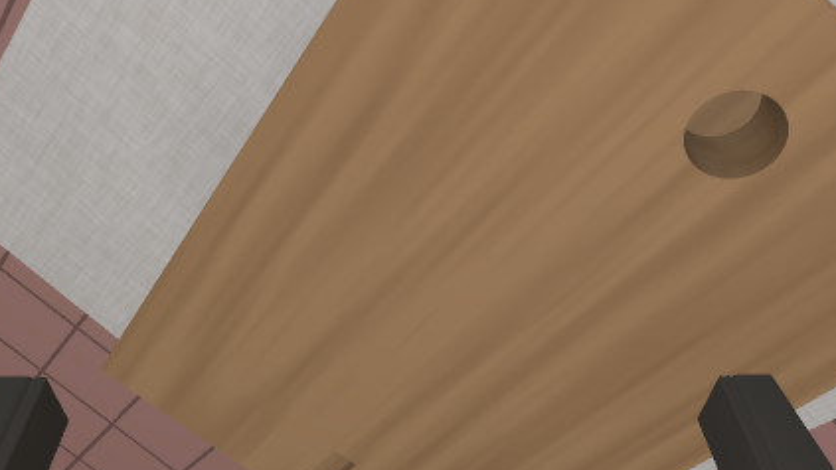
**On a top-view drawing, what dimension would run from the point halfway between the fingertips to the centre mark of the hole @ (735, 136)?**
approximately 0.057 m

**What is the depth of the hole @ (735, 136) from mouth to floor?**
approximately 0.018 m

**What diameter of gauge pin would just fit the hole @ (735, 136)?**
approximately 0.015 m

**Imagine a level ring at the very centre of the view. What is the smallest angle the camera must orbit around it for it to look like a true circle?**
approximately 33°

